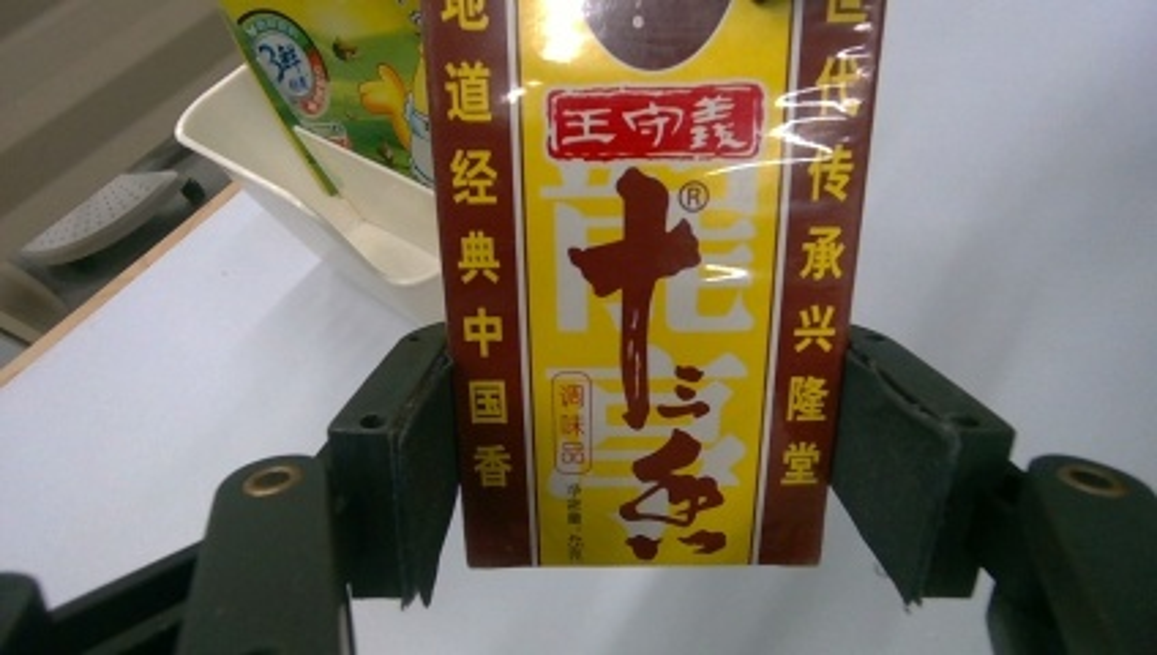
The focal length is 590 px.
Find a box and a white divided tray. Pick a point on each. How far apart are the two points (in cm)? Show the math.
Box: pixel (653, 126), depth: about 7.3 cm
White divided tray: pixel (367, 227), depth: about 30.7 cm
Offset across the image: about 12.2 cm
Depth offset = 30.7 - 7.3 = 23.4 cm
Total distance = sqrt(offset across the image^2 + depth offset^2) = sqrt(12.2^2 + 23.4^2) = 26.4 cm
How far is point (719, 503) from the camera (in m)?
0.085
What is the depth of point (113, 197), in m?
1.535
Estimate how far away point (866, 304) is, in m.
0.213
